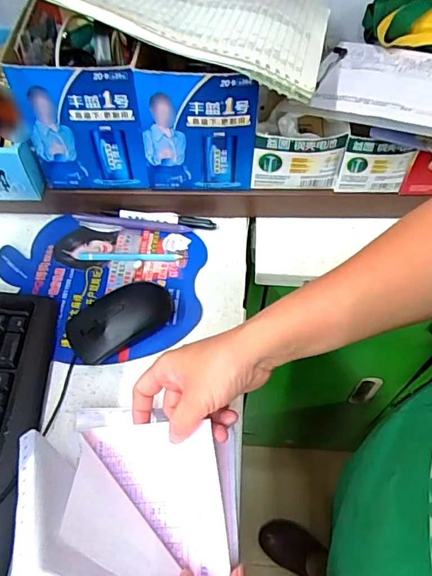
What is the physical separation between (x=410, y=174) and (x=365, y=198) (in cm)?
5.6

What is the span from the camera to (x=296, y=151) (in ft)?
1.600

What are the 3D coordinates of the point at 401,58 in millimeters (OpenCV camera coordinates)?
(208, -257, 518)

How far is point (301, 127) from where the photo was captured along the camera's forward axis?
0.523m

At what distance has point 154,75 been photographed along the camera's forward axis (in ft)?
1.376

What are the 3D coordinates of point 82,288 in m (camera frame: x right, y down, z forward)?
(-0.149, 0.001, 0.509)

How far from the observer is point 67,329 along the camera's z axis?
0.458 m

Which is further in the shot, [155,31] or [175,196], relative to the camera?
[175,196]

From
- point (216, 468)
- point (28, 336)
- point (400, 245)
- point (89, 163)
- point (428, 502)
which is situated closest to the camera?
point (428, 502)

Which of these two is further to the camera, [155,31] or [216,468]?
[155,31]

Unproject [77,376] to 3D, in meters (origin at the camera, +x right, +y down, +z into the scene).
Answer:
(-0.138, 0.088, 0.447)

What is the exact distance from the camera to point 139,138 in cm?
48.5

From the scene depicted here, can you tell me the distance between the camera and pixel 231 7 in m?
0.462

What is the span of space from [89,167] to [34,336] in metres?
0.197

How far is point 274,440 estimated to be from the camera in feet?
3.779

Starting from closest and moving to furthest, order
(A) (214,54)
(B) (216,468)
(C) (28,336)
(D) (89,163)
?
1. (B) (216,468)
2. (A) (214,54)
3. (C) (28,336)
4. (D) (89,163)

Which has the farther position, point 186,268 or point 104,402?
point 186,268

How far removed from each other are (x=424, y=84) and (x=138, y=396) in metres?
0.427

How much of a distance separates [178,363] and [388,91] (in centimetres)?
35.7

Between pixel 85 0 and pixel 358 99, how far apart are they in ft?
0.900

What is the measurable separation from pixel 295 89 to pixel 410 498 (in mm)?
341

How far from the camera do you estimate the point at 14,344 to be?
0.440 m

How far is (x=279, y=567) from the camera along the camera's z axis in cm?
101.5
